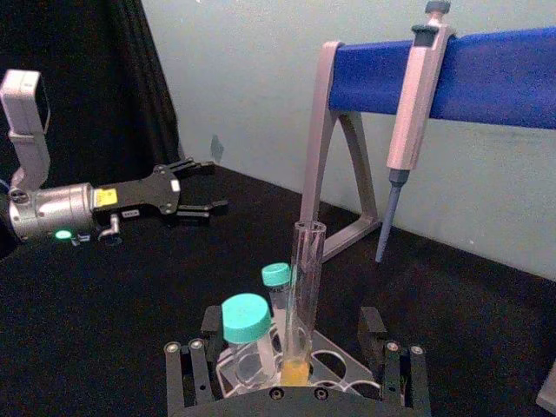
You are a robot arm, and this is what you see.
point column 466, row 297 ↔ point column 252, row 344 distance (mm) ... 281
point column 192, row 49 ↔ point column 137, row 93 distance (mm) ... 236
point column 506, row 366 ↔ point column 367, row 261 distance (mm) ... 193
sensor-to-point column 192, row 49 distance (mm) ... 792
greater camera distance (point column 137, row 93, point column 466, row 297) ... point column 137, row 93
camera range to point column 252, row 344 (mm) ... 219
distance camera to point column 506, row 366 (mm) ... 303
